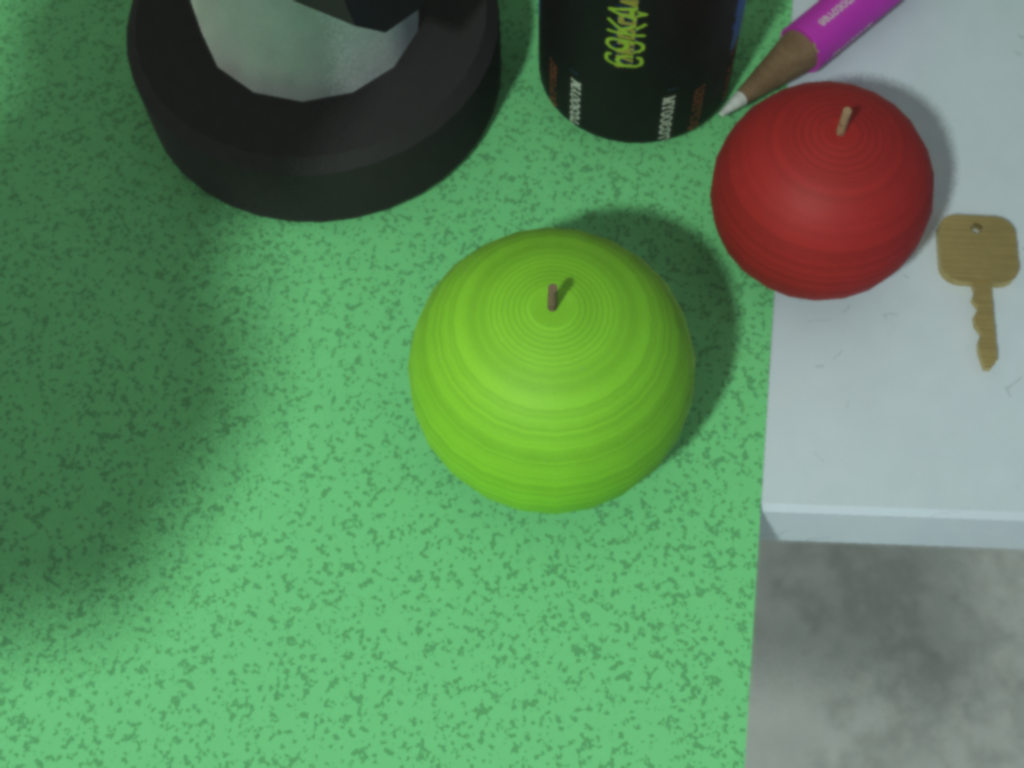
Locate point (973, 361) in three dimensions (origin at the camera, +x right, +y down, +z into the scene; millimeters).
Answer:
(144, -7, 427)

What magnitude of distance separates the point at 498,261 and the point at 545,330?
0.027m

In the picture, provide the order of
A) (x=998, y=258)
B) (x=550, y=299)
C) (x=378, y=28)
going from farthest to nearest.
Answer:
1. (x=998, y=258)
2. (x=378, y=28)
3. (x=550, y=299)

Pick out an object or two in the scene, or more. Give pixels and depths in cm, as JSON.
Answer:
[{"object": "key", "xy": [978, 268], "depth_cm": 43.7}]

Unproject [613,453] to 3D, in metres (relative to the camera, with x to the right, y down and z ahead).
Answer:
(0.026, 0.018, 0.357)

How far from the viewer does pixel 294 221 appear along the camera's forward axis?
1.470 feet

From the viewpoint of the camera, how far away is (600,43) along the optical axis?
416 mm

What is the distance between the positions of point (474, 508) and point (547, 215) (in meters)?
0.105

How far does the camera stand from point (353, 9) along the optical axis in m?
0.356

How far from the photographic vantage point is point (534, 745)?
0.378m

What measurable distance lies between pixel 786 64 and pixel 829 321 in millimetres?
92

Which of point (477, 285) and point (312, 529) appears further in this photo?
point (312, 529)

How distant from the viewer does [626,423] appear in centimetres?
35.4

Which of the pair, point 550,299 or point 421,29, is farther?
point 421,29

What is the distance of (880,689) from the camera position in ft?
3.949

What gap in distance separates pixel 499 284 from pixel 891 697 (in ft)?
3.135

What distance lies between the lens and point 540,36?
449 millimetres

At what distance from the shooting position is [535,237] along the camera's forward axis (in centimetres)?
37.0
